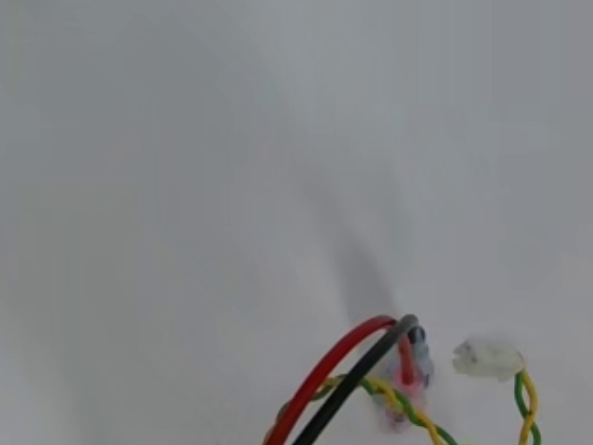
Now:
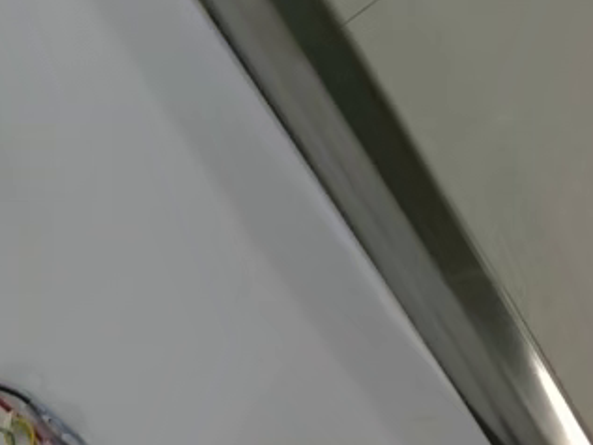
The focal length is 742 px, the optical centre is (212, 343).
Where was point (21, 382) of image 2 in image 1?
[365, 214]
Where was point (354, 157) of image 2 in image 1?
out of view
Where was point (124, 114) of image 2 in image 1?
out of view
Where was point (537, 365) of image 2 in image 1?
out of view
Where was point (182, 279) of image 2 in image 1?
out of view
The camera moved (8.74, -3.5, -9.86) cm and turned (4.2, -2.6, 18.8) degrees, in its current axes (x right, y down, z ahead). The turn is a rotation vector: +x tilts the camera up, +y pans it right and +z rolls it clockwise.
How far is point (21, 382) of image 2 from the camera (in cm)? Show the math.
In image 1: (365, 214)
Lens distortion: small
Corrected for the turn = (365, 214) rotated by (-4.2, 2.6, -18.8) degrees = (357, 220)
Parallax in x = 357 - 21 = 336 px
Pixels from centre = 357 - 212 = 145 px
Depth = (focal length × move right - pixels from centre × move ahead) / parallax = (742 × 8.74 - 145 × (-9.86)) / 336 = (6485.08 - (-1429.7)) / 336 = 7914.78 / 336 = 23.6 cm
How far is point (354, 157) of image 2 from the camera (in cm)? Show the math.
In image 1: out of view, so can't triangulate
Estimated depth ≈ 19.4 cm
